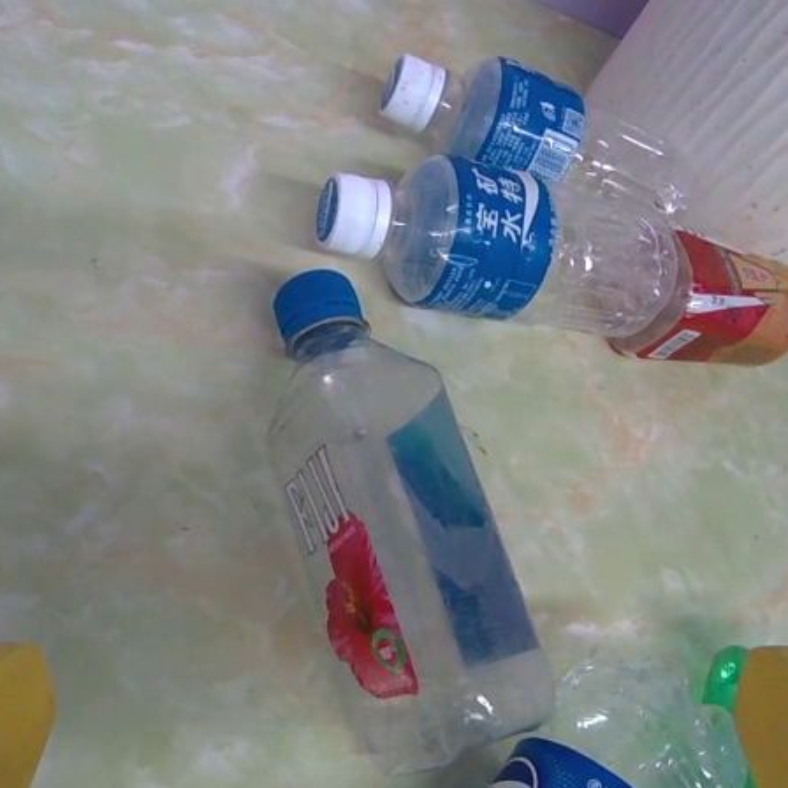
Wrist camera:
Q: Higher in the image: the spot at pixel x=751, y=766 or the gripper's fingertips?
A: the gripper's fingertips
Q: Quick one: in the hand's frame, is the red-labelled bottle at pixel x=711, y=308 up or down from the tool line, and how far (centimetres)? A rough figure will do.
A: 4cm down
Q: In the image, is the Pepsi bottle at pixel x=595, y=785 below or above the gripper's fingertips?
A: below
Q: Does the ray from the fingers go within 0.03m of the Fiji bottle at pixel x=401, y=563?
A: no
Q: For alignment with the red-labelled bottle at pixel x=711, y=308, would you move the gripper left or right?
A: right
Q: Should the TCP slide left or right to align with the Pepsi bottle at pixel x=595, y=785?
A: right
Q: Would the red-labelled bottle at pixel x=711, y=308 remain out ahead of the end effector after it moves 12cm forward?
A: yes
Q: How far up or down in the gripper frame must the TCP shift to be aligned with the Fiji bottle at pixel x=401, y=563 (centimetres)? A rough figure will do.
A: 5cm down
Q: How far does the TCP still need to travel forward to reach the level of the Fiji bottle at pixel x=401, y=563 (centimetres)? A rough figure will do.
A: 8cm
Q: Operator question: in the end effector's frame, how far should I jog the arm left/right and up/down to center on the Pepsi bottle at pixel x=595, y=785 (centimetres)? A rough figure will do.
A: 6cm right; 11cm down
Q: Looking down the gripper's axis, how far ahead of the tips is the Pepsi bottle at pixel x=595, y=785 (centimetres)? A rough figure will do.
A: 5cm
